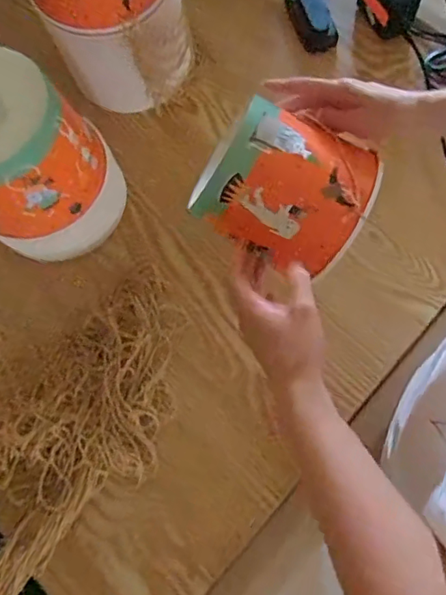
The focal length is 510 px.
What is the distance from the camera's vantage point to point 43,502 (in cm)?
56.2

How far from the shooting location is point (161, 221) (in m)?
0.643

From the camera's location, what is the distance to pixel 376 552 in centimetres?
37.8

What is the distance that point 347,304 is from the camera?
59.5cm

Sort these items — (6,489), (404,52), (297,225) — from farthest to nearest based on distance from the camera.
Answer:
1. (404,52)
2. (6,489)
3. (297,225)

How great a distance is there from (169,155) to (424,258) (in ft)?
1.147

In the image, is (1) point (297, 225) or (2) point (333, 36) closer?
(1) point (297, 225)

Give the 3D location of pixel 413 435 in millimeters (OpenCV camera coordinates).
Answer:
(166, 115, 459)

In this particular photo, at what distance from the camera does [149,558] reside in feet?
1.863

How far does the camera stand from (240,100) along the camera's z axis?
0.670 meters

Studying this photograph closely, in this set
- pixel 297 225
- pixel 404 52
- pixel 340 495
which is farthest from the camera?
pixel 404 52

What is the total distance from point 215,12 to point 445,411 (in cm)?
58.2

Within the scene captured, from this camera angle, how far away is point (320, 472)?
398 mm

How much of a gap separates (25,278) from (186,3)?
42.6 cm

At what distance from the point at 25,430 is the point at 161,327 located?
17.0cm

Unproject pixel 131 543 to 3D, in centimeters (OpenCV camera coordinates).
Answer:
(-9.0, 24.1, 56.9)

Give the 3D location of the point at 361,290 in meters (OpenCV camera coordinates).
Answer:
(0.163, -0.013, 0.596)

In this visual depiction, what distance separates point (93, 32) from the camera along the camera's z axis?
526 millimetres

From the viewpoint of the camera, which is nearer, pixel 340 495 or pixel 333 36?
pixel 340 495

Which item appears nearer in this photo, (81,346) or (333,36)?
(81,346)

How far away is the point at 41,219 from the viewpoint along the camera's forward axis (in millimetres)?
521

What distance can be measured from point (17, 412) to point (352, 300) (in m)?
0.382

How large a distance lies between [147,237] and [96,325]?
0.399 feet
